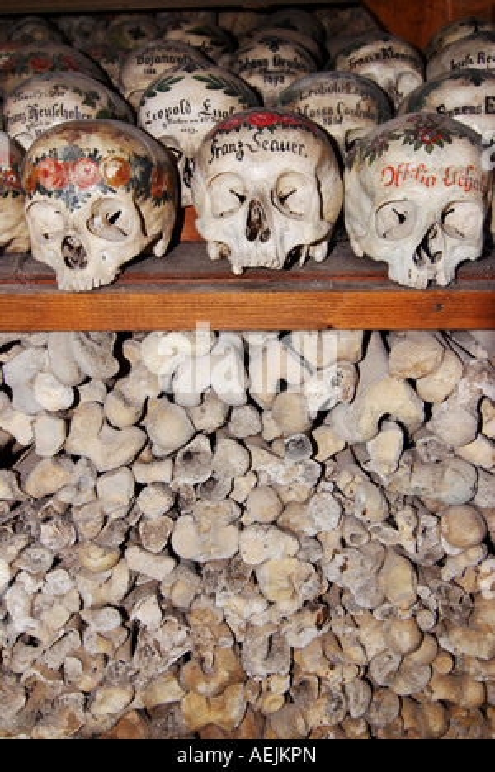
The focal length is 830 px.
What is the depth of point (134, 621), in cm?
89.0
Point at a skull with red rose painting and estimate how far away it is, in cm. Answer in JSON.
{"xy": [98, 200], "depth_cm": 72.2}
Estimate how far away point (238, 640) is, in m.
0.89
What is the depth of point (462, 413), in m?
0.80
